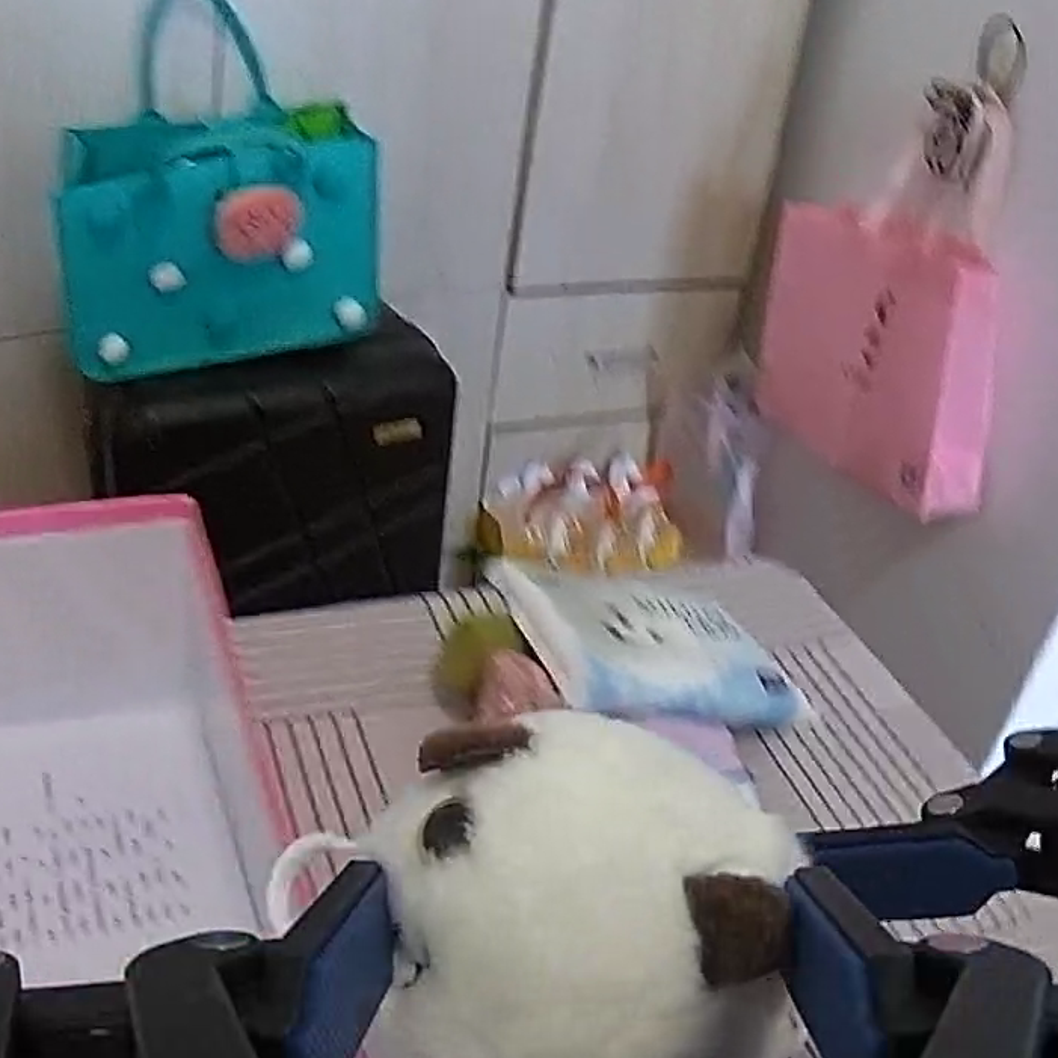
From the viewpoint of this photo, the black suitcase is 41.2in away.
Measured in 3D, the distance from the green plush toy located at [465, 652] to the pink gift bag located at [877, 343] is 30.7in.
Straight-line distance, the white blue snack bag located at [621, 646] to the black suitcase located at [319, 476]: 25.0in.
